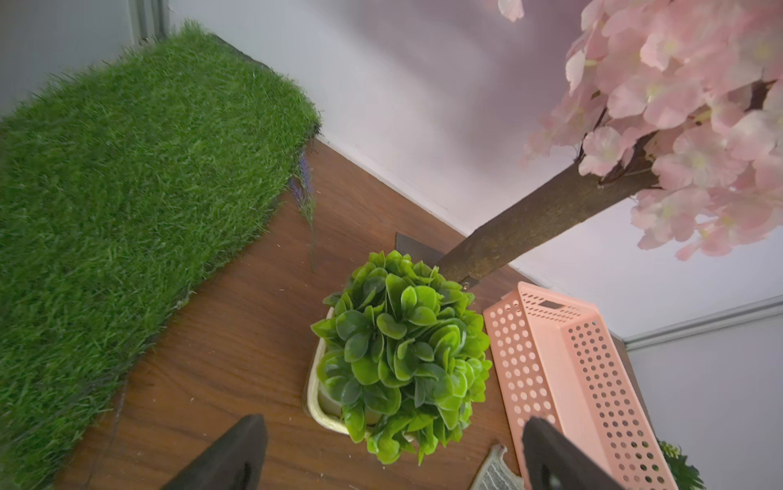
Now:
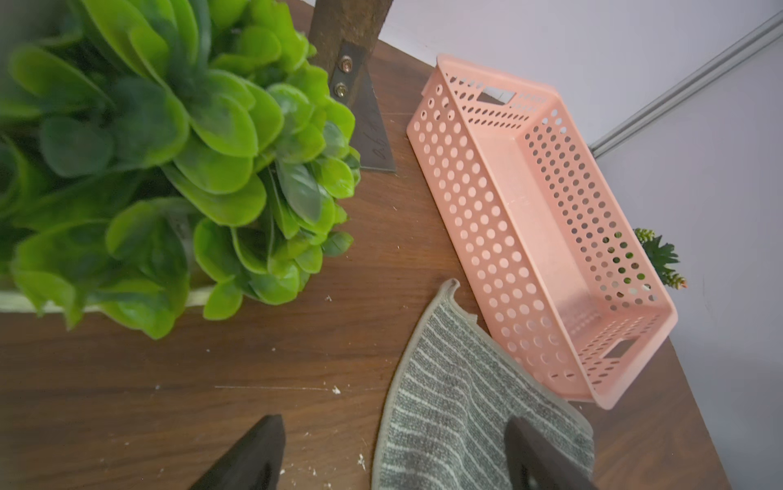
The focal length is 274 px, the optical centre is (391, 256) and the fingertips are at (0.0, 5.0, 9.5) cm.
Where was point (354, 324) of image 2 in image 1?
[432, 463]
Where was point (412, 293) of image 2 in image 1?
[473, 448]
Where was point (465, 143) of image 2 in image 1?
[526, 335]
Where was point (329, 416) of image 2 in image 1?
out of view
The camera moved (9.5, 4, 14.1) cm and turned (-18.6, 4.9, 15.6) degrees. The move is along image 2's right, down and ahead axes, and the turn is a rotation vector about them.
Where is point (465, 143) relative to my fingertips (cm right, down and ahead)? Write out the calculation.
Match in image 1: (526, 335)
Lens distortion: small, but non-square pixels can throw off triangulation
Depth ≈ 27.6 cm
Right of the camera ≈ 7.4 cm
Down from the camera ≈ -10.6 cm
Offset = (right, down, depth) - fingertips = (7.4, -10.6, 27.6) - (0.0, 5.0, 9.5) = (7.4, -15.6, 18.1) cm
Would closing now pinch that exact spot? no
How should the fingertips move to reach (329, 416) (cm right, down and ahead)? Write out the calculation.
Match in image 1: out of view, so can't triangulate
Depth ≈ 20.5 cm
Right of the camera ≈ -4.6 cm
Down from the camera ≈ 11.2 cm
Offset = (right, down, depth) - fingertips = (-4.6, 11.2, 20.5) - (0.0, 5.0, 9.5) = (-4.6, 6.2, 11.0) cm
Would closing now pinch that exact spot? no
